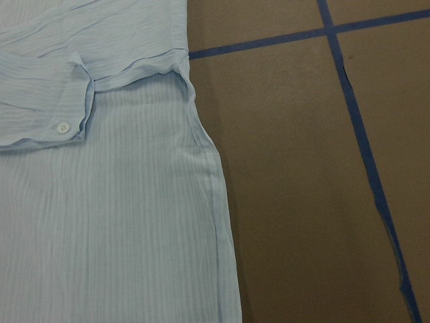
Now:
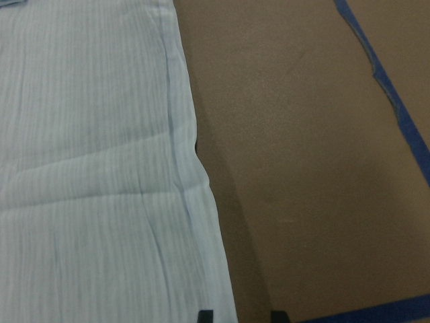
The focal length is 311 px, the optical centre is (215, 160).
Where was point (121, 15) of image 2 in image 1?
[175, 177]
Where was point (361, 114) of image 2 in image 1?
out of view
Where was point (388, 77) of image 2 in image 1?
[412, 292]
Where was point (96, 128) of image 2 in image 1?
[155, 306]
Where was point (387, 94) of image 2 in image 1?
[409, 311]
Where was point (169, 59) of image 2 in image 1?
[219, 239]
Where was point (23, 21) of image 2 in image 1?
[84, 166]
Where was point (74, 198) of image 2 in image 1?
out of view
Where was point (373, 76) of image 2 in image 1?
[400, 289]
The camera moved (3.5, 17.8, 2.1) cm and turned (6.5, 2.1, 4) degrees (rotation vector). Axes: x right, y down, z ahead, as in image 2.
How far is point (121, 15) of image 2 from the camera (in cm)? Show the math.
Match in image 1: (175, 177)
Lens distortion: small
Corrected for the turn = (175, 177) rotated by (-6.5, -2.1, -4) degrees = (165, 216)
Shift in y = 216 - 15 = 201 px
Pixels from centre = 216 - 160 = 56 px
Depth = (focal length · move down - pixels from centre · move ahead) / shift = (311 · 17.8 - 56 · 2.1) / 201 = (5535.8 - 117.6) / 201 = 5418.2 / 201 = 27.0 cm
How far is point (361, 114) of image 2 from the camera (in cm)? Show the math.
Match in image 1: out of view, so can't triangulate
Estimated depth ≈ 20.5 cm
